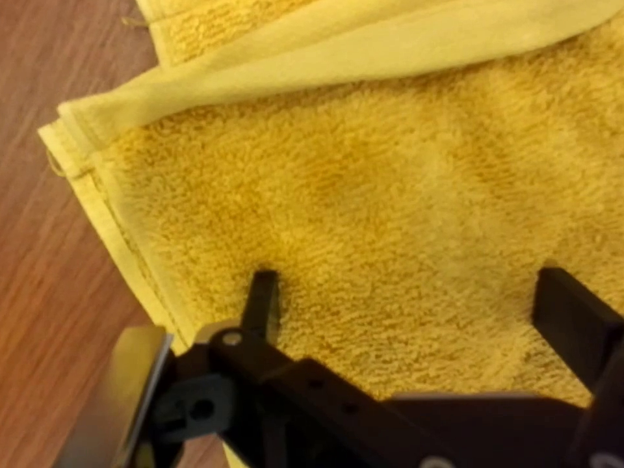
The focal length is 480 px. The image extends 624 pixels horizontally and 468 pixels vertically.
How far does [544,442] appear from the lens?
82 mm

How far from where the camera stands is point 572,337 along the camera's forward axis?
136 mm

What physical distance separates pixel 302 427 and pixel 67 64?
136 mm

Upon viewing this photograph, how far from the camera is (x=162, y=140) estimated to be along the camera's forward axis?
15.5 cm

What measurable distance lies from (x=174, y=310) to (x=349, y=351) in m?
0.06

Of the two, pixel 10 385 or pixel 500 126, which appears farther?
pixel 10 385

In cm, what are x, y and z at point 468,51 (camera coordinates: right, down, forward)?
(4.8, -5.6, 14.4)

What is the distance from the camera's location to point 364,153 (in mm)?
155

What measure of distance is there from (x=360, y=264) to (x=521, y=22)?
0.294 ft

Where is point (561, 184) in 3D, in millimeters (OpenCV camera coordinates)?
(83, -16, 156)

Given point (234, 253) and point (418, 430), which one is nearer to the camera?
point (418, 430)

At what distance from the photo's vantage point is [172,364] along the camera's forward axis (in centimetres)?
10.7

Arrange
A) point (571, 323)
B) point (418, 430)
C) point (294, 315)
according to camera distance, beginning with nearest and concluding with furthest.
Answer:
point (418, 430)
point (571, 323)
point (294, 315)

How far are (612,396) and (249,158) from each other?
11.6cm

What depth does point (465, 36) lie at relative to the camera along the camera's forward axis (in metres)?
0.14

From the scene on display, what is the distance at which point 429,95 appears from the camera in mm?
152

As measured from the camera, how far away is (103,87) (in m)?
0.16

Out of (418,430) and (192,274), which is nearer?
(418,430)

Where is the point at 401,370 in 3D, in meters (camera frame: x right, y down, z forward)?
(0.032, 0.049, 0.168)

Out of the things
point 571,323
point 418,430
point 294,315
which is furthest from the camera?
point 294,315

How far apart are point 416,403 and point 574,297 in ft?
0.23

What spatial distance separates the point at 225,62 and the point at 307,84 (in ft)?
0.08

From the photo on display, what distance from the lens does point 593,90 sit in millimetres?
151
